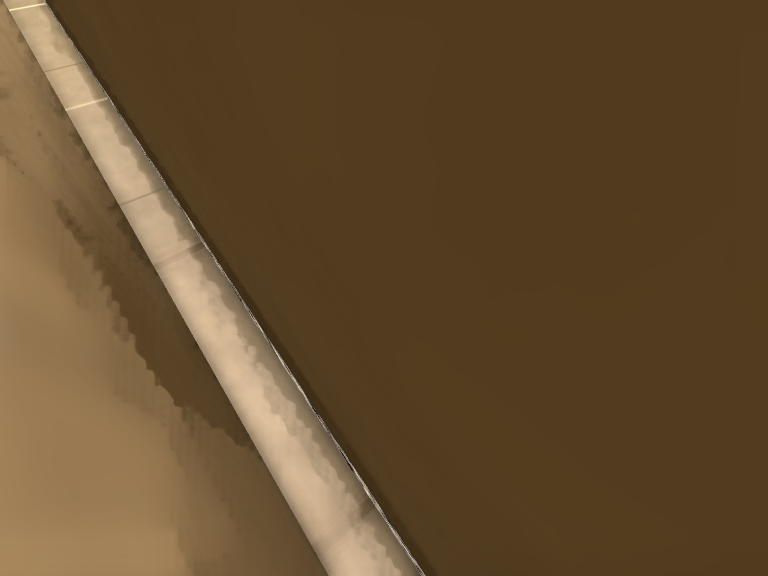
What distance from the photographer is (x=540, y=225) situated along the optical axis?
0.09m

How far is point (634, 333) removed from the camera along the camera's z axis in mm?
84

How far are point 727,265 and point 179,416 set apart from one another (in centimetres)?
46.3

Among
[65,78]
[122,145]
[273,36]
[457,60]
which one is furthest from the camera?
[65,78]

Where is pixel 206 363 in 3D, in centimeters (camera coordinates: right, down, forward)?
(-45.5, 19.4, 97.7)

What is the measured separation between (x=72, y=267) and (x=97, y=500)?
0.27 m

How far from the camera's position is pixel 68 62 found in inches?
65.85

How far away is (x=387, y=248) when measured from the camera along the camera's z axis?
0.535ft

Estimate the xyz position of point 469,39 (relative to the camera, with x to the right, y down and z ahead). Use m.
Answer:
(0.018, -0.053, 0.081)

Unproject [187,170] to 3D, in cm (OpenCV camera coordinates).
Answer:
(-30.7, -18.4, 59.6)

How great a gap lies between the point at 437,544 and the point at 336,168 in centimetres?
45.6

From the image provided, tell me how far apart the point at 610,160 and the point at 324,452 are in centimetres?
98.8

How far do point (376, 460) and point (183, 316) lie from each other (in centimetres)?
83.2

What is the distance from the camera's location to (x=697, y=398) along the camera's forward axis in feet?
0.26

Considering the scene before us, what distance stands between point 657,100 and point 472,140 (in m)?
0.04

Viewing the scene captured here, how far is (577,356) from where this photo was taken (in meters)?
0.10

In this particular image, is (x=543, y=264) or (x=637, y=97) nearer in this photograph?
(x=637, y=97)

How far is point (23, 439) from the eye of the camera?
153 millimetres

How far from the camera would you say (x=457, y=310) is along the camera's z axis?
142 mm

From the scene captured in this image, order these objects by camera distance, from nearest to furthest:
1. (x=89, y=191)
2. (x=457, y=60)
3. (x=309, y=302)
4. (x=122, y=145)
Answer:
(x=457, y=60) < (x=309, y=302) < (x=89, y=191) < (x=122, y=145)

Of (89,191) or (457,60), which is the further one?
(89,191)

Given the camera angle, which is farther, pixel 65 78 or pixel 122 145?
pixel 65 78

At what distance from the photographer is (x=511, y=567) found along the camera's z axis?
0.25 meters
